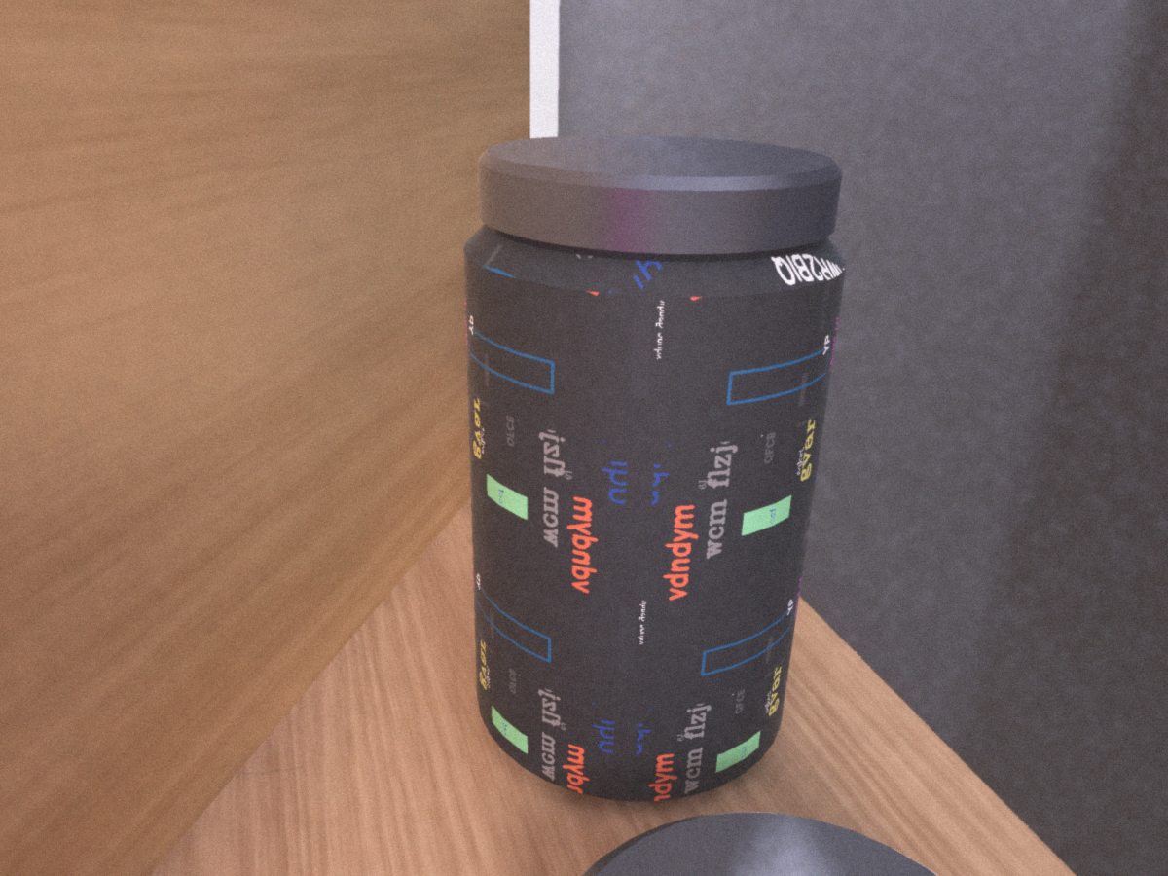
Pixel column 906, row 685 and the jar at column 644, row 448: which is further from the camera?
pixel column 906, row 685

Pixel column 570, row 685 and pixel column 1075, row 314: which is further from the camera?
pixel column 1075, row 314

Pixel column 498, row 749 and pixel column 718, row 655: which is further from the camera?
pixel column 498, row 749

Pixel column 628, row 143 and pixel column 195, row 126: which is further from the camera?
pixel column 628, row 143

Please estimate how far pixel column 628, row 143 lies from the jar at column 644, row 448. No need to be exact.
3 in

How far from pixel column 906, row 685 is pixel column 195, row 126? No need to be exact.
14 in

